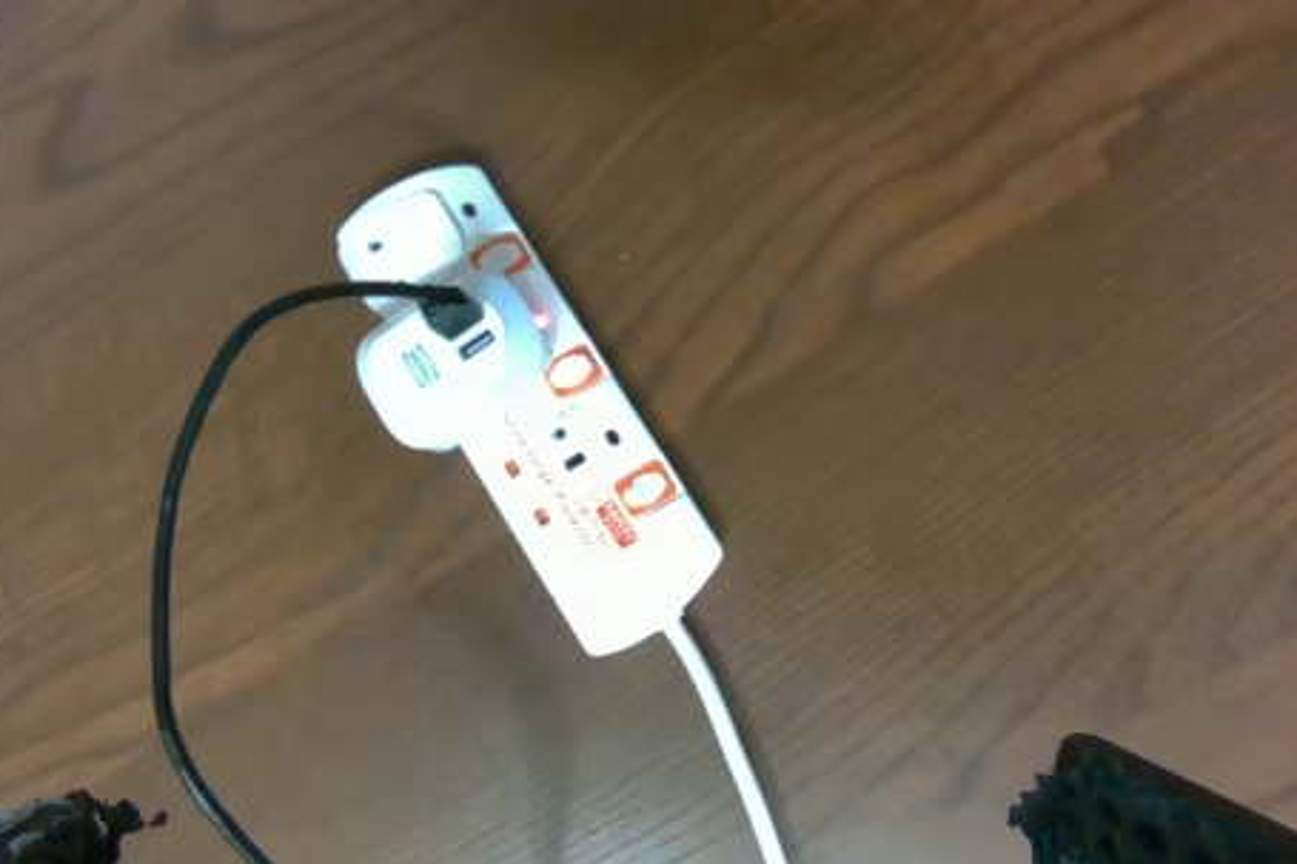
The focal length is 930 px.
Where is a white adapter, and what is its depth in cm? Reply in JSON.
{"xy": [514, 397], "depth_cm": 34.9}
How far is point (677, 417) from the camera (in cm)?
37.6
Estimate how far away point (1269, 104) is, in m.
0.333
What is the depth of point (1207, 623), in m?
0.336
